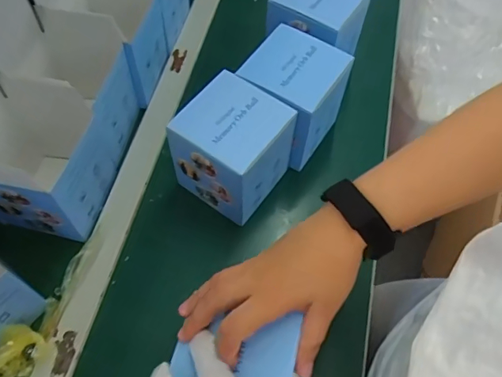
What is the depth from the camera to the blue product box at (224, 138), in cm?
53.2
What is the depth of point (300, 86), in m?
0.519
